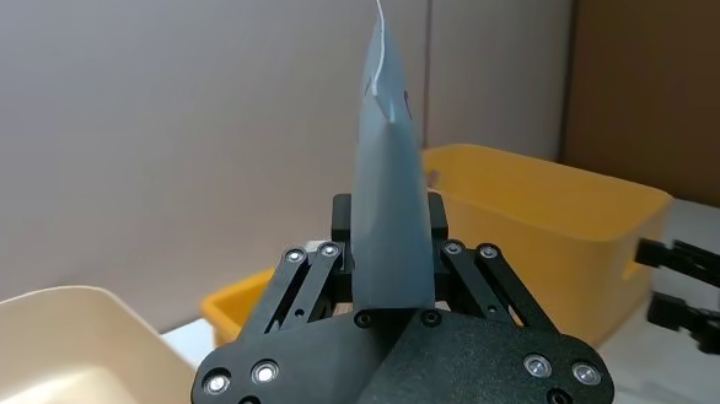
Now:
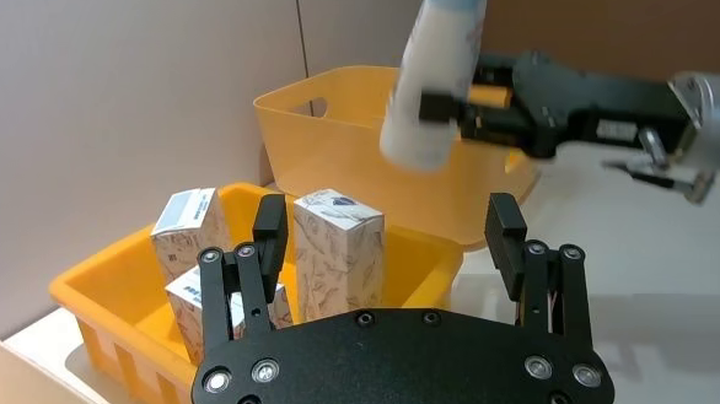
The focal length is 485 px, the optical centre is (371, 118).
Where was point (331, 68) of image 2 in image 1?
[447, 142]
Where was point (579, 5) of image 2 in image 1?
[708, 115]
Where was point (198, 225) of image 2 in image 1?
hidden
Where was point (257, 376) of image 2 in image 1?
on the gripper
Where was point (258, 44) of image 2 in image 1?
hidden
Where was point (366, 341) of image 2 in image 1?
on the gripper
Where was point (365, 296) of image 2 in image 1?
hidden
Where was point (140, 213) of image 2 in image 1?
[267, 250]
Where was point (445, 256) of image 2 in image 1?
hidden
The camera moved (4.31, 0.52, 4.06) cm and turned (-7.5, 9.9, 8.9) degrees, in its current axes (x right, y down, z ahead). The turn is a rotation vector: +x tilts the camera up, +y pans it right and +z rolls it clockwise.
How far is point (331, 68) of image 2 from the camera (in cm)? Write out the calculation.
In image 1: (447, 142)
Lens distortion: small
Corrected for the turn = (447, 142) rotated by (7.5, -9.9, -8.9) degrees = (361, 73)
Parallax in x = 361 - 331 = 30 px
Pixels from centre = 361 - 371 = -10 px
Depth = (focal length · move right - pixels from centre · move ahead) / parallax = (485 · 4.31 - (-10) · 4.06) / 30 = (2090.35 - (-40.6)) / 30 = 2130.95 / 30 = 71.0 cm
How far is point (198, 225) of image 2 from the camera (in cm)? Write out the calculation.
In image 1: hidden, so can't triangulate
Depth ≈ 33.0 cm
